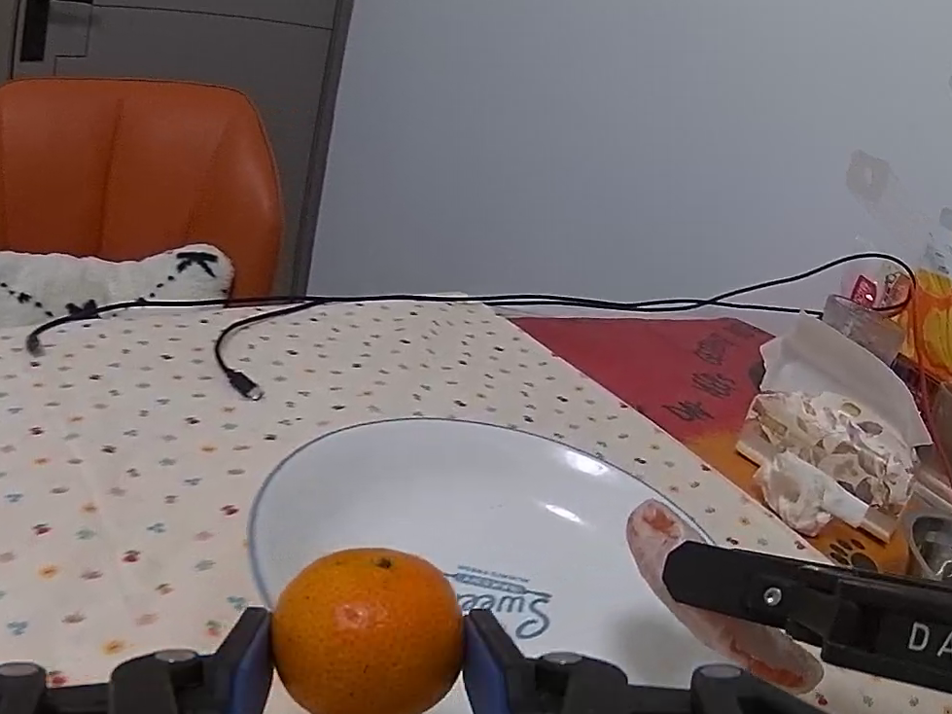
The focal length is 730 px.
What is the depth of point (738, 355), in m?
0.738
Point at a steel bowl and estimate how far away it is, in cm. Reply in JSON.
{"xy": [949, 552], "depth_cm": 36.0}
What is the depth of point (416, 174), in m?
1.510
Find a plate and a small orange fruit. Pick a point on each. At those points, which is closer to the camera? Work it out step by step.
Plate: pixel (516, 517), depth ≈ 35.4 cm
Small orange fruit: pixel (366, 626), depth ≈ 13.8 cm
Comparison: 13.8 < 35.4
Closer: small orange fruit
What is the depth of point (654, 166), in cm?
101.1
